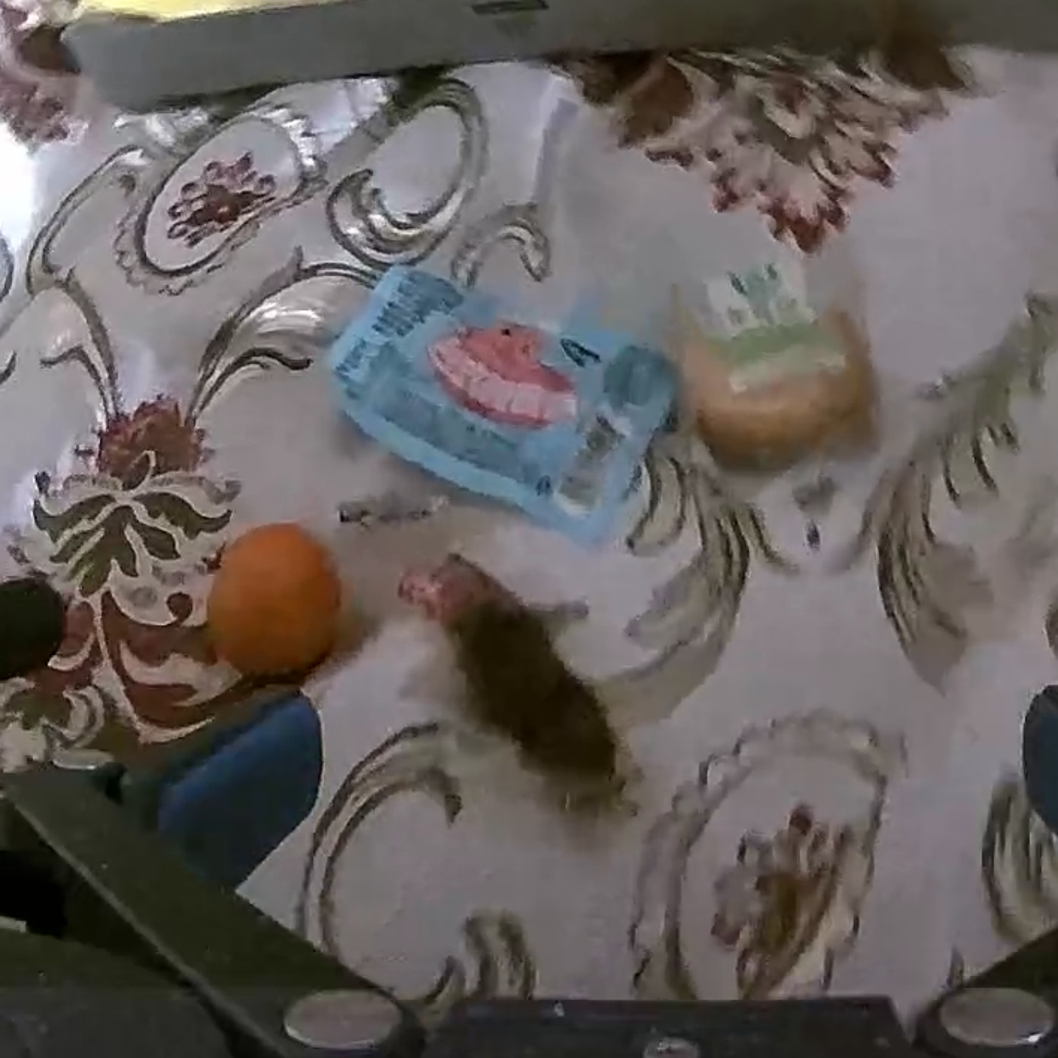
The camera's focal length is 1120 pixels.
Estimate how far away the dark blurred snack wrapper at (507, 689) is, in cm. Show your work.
Real size ≈ 2.3 cm
Opposite edges: (470, 714), (559, 655)
Apparent size = √((559 - 470)² + (714 - 655)²) = 107 px
Depth = focal length · real size / apparent size = 1120 · 2.3 / 107 = 24.1 cm
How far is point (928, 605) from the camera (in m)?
0.243
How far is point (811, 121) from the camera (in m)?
0.321
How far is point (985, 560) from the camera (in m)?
0.248
